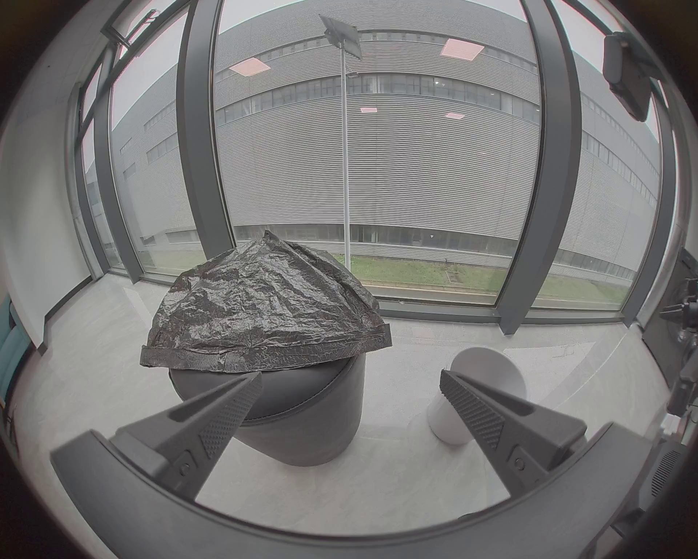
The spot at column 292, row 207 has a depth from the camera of 0.736 metres.
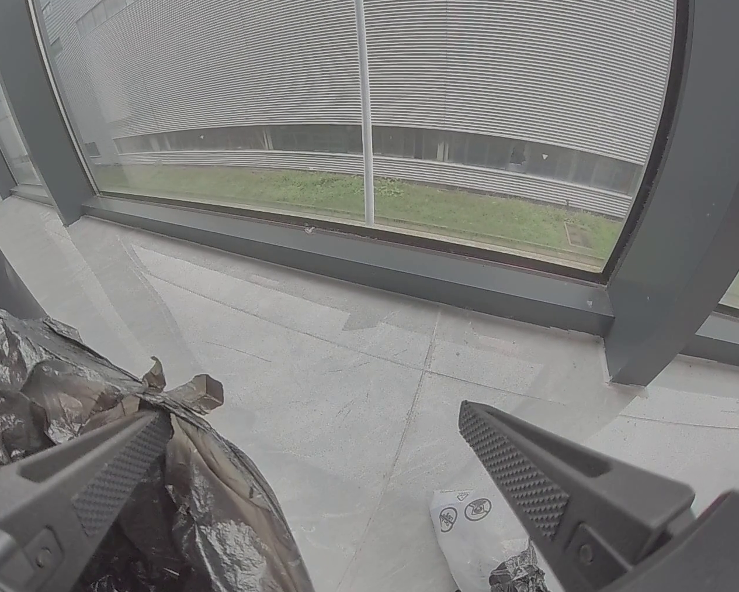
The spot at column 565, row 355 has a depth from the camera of 0.404 metres.
